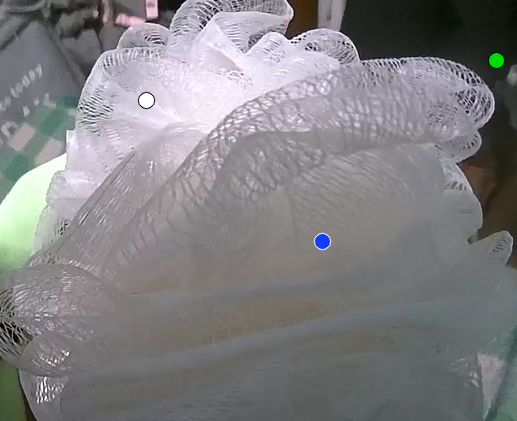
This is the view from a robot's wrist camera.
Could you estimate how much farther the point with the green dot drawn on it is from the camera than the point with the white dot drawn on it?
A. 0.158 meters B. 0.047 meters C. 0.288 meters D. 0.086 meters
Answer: C.
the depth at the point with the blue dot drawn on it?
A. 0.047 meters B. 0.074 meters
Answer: B.
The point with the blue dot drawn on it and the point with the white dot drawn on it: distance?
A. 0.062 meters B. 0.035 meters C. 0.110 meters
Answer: A.
